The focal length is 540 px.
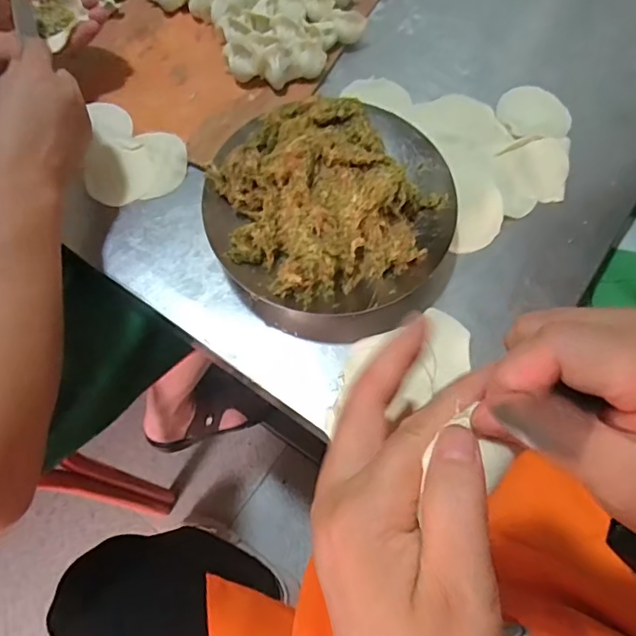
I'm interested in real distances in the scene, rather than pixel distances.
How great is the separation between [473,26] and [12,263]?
543 mm

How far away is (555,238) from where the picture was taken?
532mm

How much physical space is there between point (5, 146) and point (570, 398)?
0.422m

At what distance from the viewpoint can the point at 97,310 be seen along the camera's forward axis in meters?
0.526

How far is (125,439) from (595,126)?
3.086 ft

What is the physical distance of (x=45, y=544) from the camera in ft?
3.312

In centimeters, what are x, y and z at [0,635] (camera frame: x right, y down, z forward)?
(-55.7, 55.7, 94.9)

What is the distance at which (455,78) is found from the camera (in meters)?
0.588

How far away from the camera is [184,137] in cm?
55.1

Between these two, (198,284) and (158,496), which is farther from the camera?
(158,496)

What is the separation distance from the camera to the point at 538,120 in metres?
0.565

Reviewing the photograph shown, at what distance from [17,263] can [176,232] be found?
0.159m

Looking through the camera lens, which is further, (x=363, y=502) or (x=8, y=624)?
(x=8, y=624)

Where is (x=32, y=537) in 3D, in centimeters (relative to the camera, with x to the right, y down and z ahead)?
(-53.4, 41.0, 101.1)

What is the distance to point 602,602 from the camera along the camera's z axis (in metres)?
0.432

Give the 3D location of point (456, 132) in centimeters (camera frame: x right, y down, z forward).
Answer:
(14.1, -18.9, 55.1)

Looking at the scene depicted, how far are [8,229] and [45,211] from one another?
0.035 meters

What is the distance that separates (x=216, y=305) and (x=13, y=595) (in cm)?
83.2

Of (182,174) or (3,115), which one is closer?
(3,115)

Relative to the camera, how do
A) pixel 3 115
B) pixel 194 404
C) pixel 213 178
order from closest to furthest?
pixel 3 115
pixel 213 178
pixel 194 404

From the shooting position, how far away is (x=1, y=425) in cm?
35.7

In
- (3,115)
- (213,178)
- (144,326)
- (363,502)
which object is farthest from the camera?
(144,326)

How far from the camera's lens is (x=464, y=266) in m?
0.511
